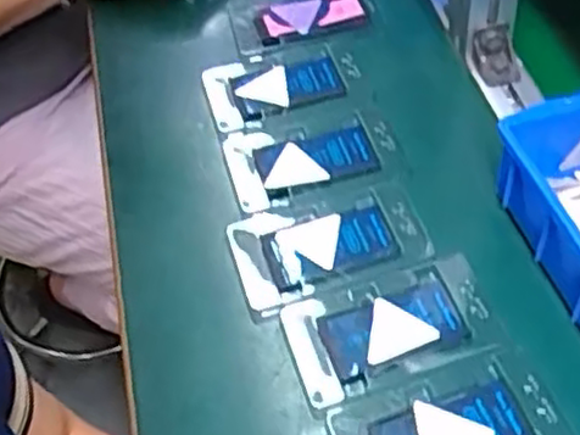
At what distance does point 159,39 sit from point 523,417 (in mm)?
455

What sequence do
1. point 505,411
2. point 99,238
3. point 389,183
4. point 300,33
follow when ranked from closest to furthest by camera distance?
1. point 505,411
2. point 389,183
3. point 300,33
4. point 99,238

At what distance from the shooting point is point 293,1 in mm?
723

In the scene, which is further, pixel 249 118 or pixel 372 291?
pixel 249 118

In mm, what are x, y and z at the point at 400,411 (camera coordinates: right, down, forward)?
(64, 112, 483)

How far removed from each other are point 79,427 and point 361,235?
0.223 meters

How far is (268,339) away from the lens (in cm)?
53.1

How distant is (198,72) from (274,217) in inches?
7.20

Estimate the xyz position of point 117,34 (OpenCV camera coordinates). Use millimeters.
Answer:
(-155, -164, 734)

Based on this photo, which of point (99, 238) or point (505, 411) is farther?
point (99, 238)

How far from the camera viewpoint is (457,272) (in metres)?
0.530

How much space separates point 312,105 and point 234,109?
0.062 m

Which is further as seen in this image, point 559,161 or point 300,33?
point 300,33

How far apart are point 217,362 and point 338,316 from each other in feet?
0.276

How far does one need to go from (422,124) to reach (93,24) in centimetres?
32.0

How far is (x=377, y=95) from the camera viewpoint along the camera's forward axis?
2.108ft

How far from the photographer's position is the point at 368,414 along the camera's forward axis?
48.3 cm

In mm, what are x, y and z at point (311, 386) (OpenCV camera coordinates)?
(13, 102, 502)

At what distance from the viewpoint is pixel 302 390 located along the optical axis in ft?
1.644

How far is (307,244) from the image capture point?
1.839ft

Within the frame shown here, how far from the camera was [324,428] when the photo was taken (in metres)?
0.484

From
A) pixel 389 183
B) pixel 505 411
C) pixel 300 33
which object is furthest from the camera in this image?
pixel 300 33

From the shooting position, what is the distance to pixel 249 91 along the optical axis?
66.3 centimetres
